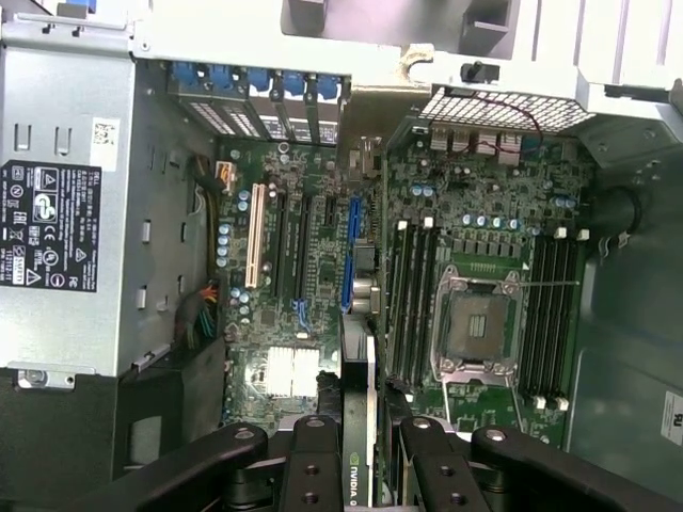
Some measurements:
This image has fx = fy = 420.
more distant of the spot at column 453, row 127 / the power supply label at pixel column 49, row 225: The spot at column 453, row 127.
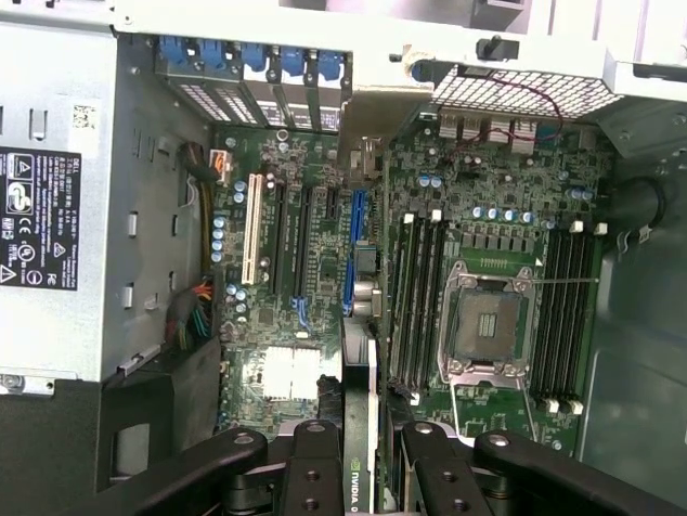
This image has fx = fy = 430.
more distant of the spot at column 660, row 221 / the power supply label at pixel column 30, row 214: The spot at column 660, row 221.
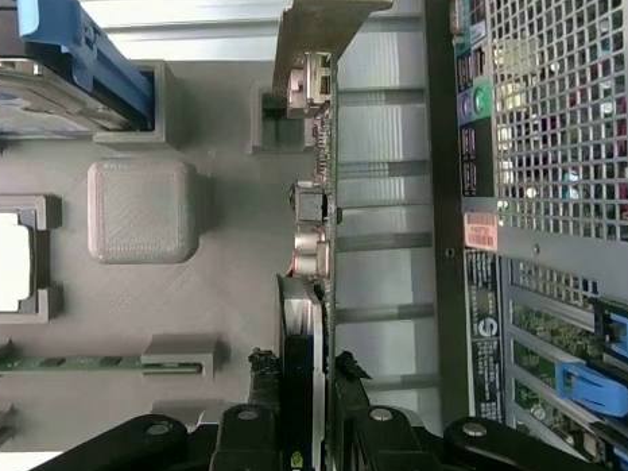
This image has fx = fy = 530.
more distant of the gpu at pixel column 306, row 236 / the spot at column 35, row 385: The spot at column 35, row 385.
